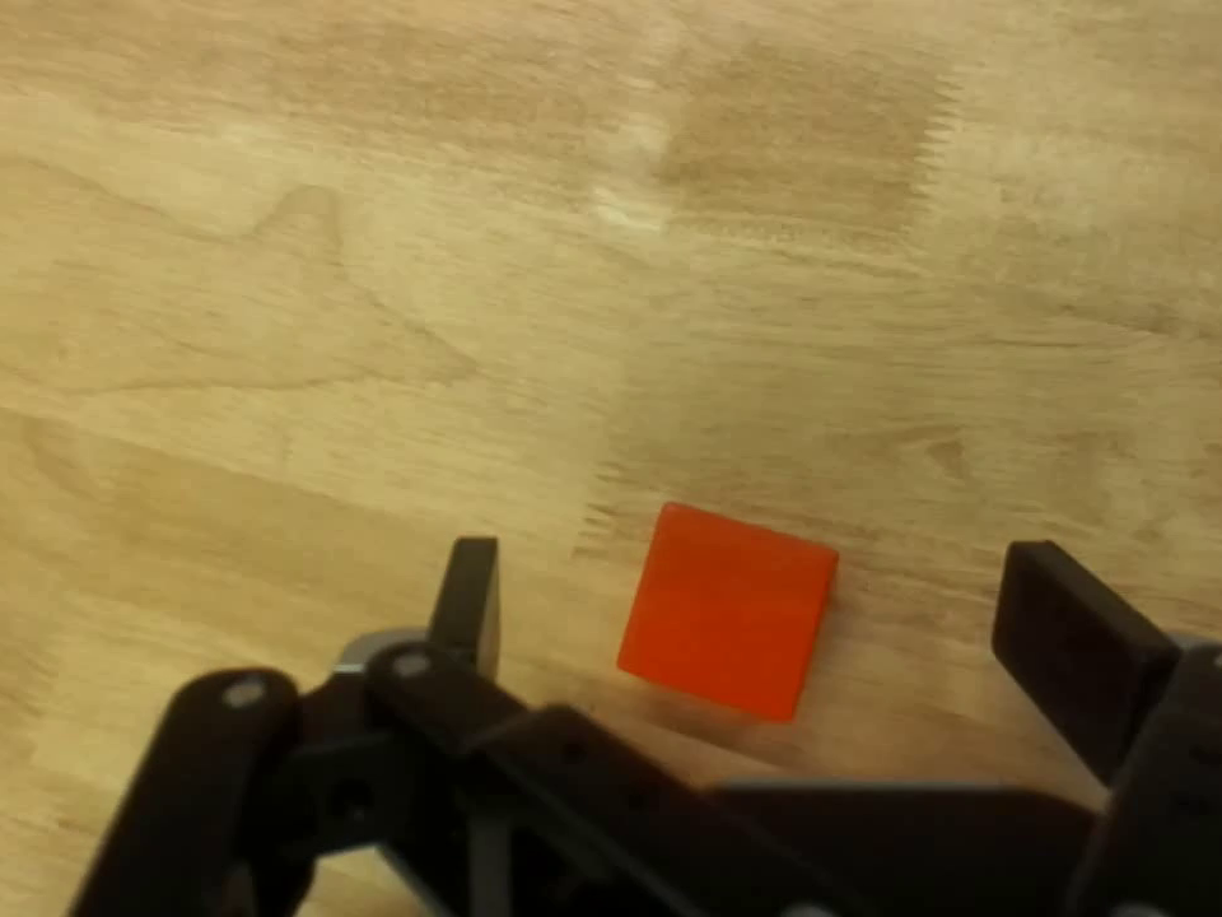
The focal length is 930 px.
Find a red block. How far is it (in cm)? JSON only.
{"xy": [730, 613], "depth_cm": 16.6}
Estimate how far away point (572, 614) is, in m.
0.200
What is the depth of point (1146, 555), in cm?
18.5
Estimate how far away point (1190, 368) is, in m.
0.188
